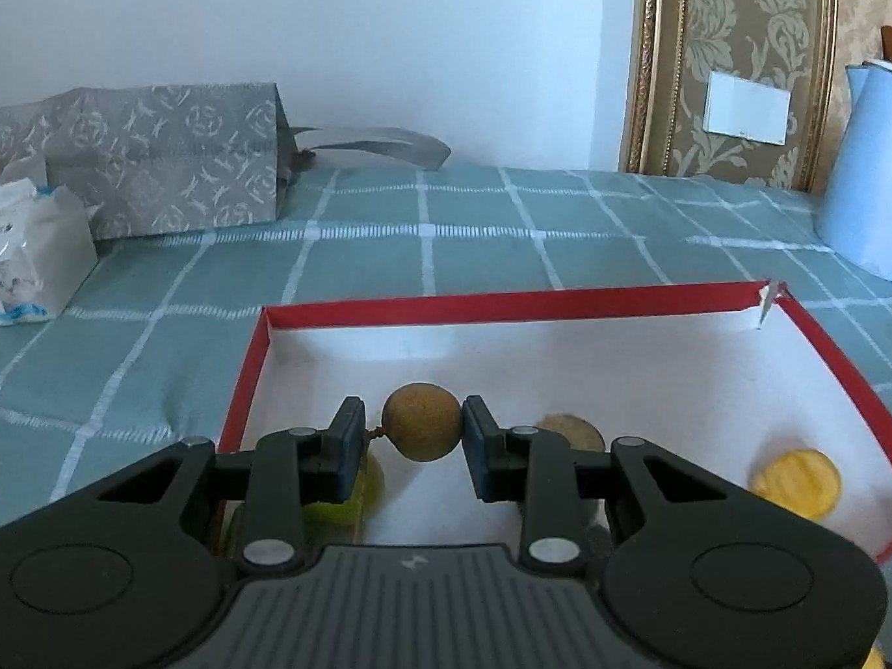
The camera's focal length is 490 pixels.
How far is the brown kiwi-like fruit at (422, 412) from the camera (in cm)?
15.7
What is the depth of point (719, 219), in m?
0.443
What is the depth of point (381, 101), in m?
0.651
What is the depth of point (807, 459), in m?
0.156
